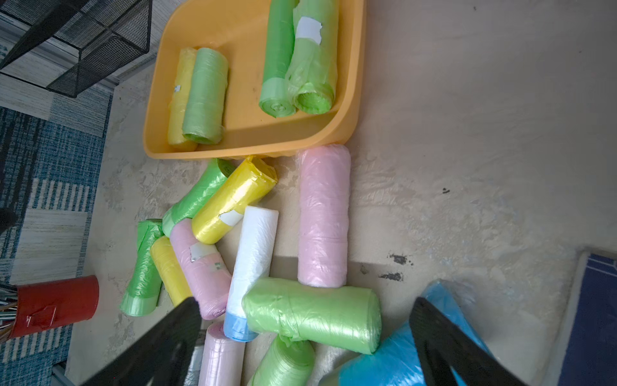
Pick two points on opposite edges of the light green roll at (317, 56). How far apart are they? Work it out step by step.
Real span: about 5.0 cm
Edge pixels: (292, 56), (336, 57)
Span in the image = sqrt((336 - 292)^2 + (57 - 56)^2) = 44 px
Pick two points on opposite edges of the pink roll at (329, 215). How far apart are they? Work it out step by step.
Real span: about 5.0 cm
Edge pixels: (300, 215), (348, 216)
Span in the image = sqrt((348 - 300)^2 + (216 - 215)^2) = 48 px
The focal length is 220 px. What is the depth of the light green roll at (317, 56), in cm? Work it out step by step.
Distance from the camera = focal length * real span / span in the image = 220 * 5.0 / 44 = 25.0 cm
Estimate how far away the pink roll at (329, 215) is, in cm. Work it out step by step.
Distance from the camera = focal length * real span / span in the image = 220 * 5.0 / 48 = 22.9 cm
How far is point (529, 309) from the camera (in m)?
0.172
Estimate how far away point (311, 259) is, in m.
0.217
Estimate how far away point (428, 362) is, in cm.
8.4
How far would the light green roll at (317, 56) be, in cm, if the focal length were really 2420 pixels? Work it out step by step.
Distance from the camera = focal length * real span / span in the image = 2420 * 5.0 / 44 = 275.0 cm
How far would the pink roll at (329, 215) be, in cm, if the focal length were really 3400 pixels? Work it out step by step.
Distance from the camera = focal length * real span / span in the image = 3400 * 5.0 / 48 = 354.2 cm
